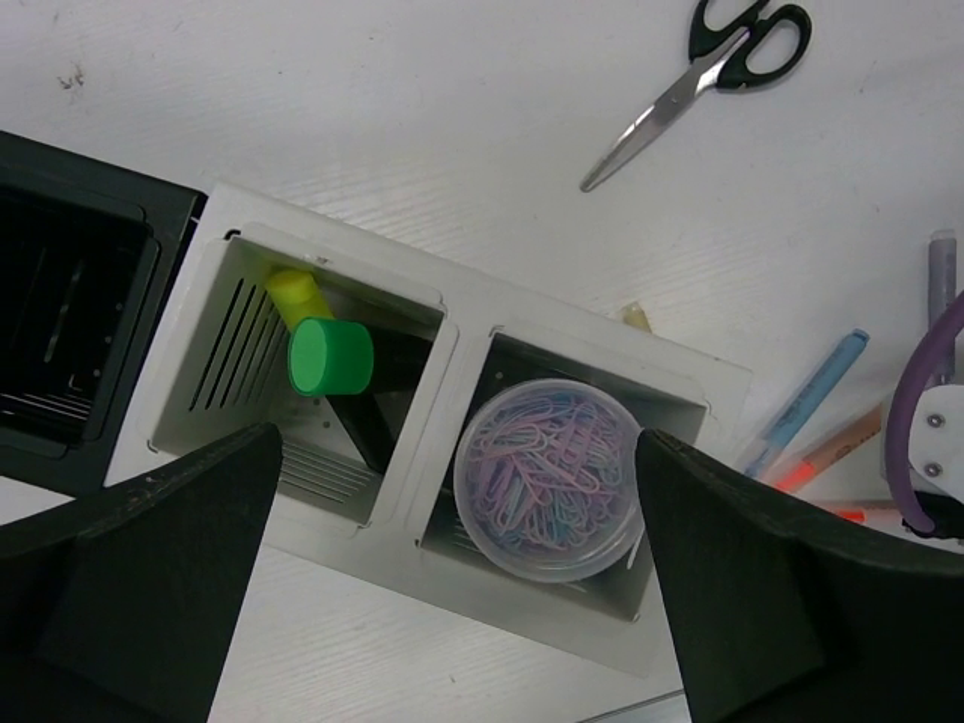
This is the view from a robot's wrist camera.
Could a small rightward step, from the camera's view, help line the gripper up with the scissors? Yes
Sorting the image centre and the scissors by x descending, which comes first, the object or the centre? The object
